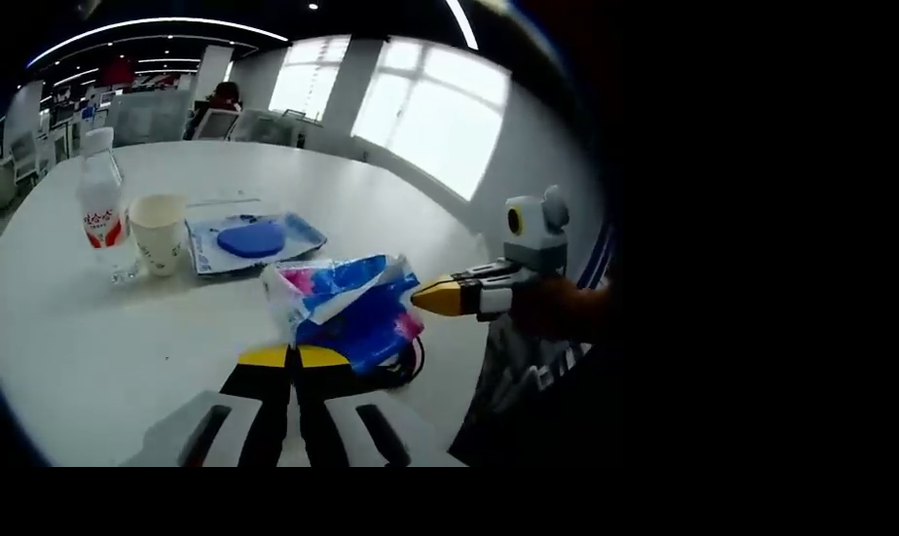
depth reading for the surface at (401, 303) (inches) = 6
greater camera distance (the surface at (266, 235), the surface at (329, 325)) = surface at (266, 235)
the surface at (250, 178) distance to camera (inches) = 20
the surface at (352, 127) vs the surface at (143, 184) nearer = surface at (143, 184)
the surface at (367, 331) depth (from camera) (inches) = 5
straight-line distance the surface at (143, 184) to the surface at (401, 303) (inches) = 21
